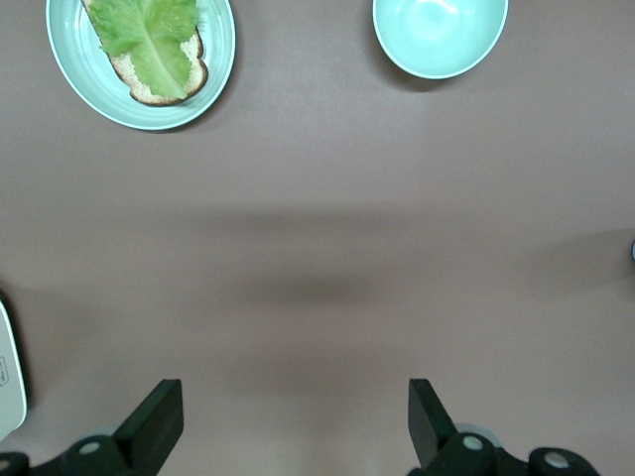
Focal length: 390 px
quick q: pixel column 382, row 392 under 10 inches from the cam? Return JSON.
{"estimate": false}
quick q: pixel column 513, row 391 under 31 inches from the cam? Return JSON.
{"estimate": true}
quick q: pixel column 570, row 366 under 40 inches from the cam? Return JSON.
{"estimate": true}
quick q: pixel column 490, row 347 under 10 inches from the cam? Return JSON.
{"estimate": false}
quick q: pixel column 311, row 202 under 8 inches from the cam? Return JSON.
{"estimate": false}
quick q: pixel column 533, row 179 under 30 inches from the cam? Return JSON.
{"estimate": true}
